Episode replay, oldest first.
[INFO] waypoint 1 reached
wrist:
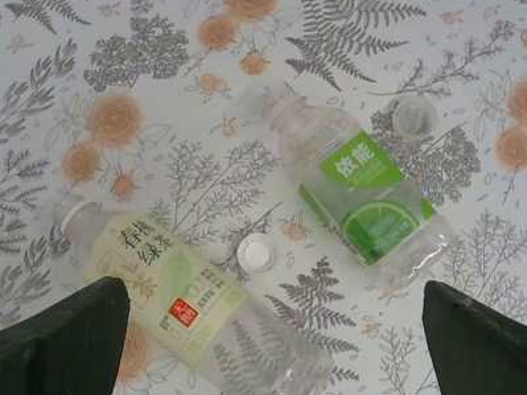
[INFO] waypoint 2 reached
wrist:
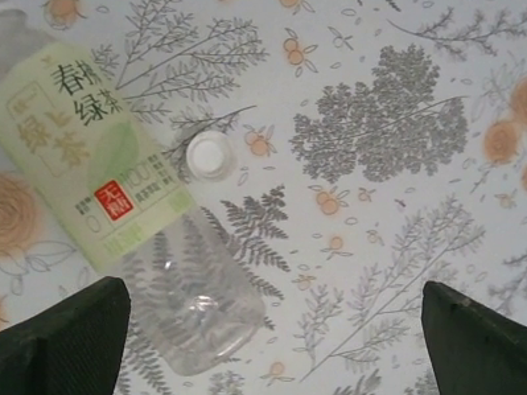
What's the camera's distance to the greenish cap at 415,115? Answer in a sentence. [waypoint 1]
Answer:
That's 15.7 in.
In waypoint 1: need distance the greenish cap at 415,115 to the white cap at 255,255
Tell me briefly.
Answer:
Approximately 6.5 in.
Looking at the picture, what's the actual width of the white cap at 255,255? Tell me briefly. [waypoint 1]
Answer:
roughly 1.1 in
